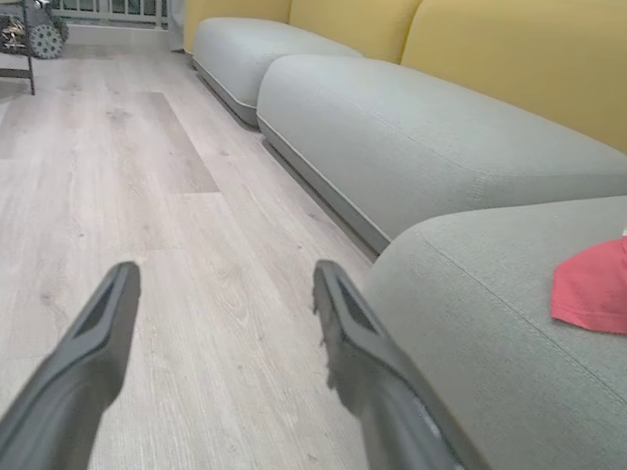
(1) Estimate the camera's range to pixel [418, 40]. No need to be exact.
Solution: Approx. 1.8 m.
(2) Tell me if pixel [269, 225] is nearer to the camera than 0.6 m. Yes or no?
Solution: No.
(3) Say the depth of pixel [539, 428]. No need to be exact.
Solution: Approx. 0.5 m.
